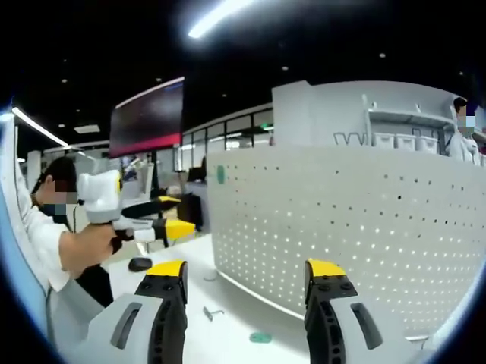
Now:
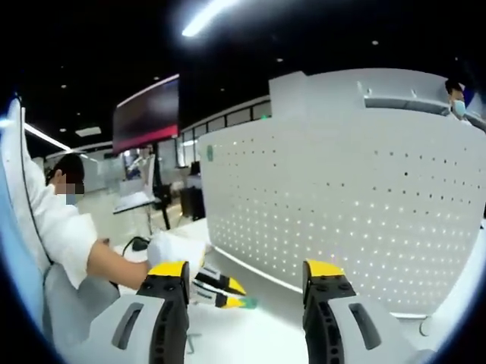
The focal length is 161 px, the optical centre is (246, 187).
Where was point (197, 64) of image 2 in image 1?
[200, 68]
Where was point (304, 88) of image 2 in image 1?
[308, 98]
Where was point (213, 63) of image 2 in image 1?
[217, 67]
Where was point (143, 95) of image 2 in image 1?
[144, 97]
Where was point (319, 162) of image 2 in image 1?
[355, 203]
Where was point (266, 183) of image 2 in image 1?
[289, 218]
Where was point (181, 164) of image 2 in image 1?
[179, 168]
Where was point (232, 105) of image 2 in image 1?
[233, 112]
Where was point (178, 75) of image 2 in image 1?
[183, 78]
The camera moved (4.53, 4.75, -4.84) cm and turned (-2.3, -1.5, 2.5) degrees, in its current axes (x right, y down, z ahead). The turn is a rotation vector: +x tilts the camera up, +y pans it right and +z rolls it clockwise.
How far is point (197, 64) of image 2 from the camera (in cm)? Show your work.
Same point in image 1: (200, 68)
Lens distortion: too large to triangulate
Estimated depth ≈ 200.5 cm
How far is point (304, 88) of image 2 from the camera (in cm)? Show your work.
Same point in image 1: (308, 98)
Lens distortion: too large to triangulate
Estimated depth ≈ 230.0 cm
